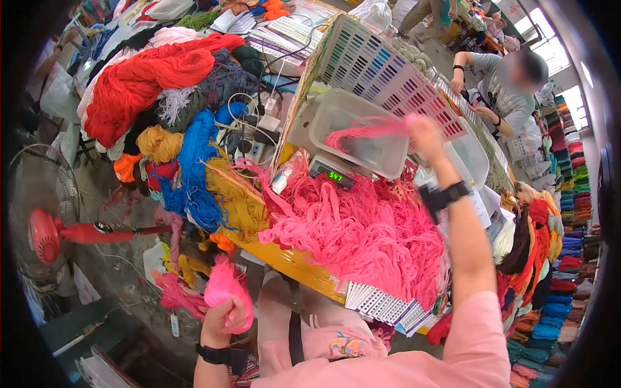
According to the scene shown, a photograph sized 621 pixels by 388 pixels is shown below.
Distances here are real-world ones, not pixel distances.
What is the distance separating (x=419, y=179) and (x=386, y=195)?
0.212m

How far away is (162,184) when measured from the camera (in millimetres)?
472

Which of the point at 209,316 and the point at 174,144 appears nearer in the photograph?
the point at 209,316

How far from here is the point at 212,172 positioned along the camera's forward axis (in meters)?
0.488

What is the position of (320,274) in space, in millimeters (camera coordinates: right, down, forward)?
(31, 255, 603)

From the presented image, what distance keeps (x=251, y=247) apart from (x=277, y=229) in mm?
100

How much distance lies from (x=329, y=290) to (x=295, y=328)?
8.81 inches

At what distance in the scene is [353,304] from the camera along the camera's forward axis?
59.7cm

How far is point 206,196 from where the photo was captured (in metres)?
0.496

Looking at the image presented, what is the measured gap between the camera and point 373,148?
1.912 feet

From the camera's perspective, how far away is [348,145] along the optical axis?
1.931ft

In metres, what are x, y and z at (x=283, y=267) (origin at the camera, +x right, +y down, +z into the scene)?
(-0.083, 0.227, 0.582)

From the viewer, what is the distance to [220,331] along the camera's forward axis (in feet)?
0.902

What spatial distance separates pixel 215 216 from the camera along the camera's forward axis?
50.5 cm

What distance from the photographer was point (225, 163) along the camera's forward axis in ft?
1.681

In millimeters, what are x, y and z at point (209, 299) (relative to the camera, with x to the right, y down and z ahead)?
(-179, 186, 285)

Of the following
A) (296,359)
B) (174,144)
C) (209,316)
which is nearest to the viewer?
(209,316)

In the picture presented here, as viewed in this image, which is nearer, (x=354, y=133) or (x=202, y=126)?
(x=202, y=126)

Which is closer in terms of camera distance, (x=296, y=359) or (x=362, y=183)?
(x=296, y=359)

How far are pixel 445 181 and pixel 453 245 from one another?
114mm

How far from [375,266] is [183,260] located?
943 millimetres

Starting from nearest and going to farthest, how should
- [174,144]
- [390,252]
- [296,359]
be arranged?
[296,359] < [174,144] < [390,252]

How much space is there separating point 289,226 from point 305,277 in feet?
0.603
